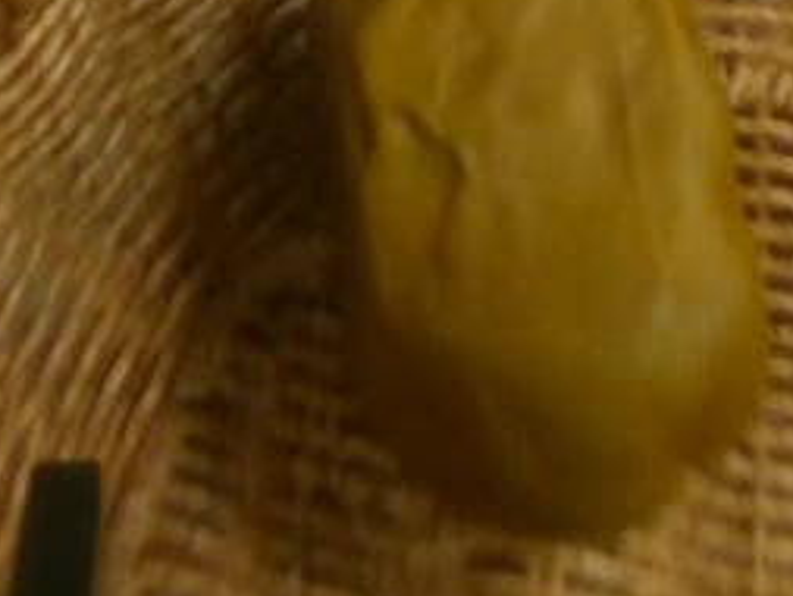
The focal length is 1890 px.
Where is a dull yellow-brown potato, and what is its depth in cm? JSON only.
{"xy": [553, 258], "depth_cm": 22.2}
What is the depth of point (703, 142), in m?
0.228
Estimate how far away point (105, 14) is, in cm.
26.0
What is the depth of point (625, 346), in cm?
22.0
